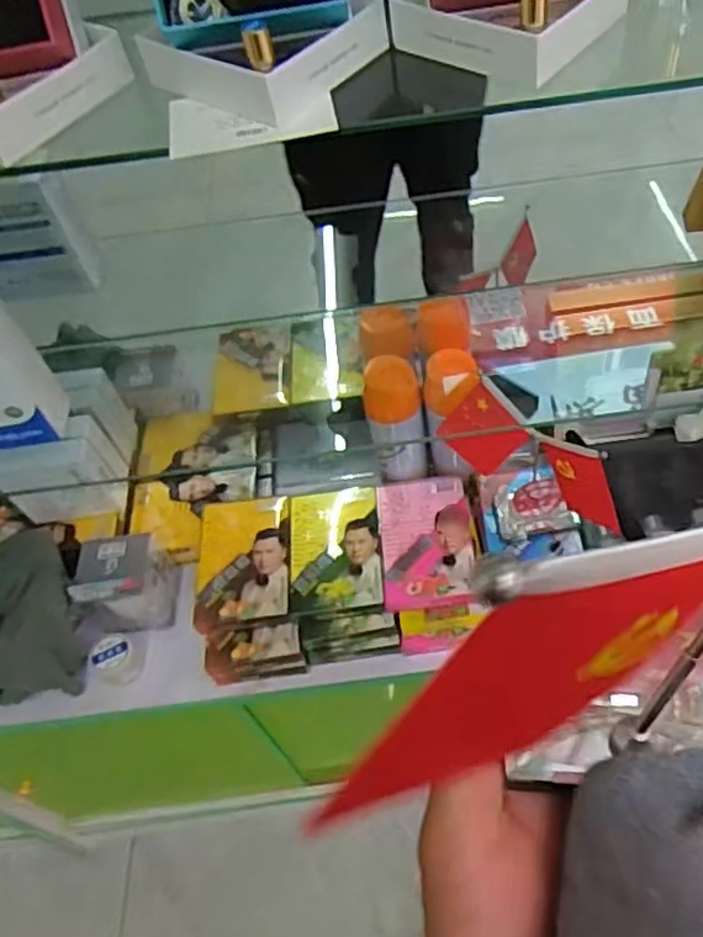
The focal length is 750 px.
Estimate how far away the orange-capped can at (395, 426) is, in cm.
88.7
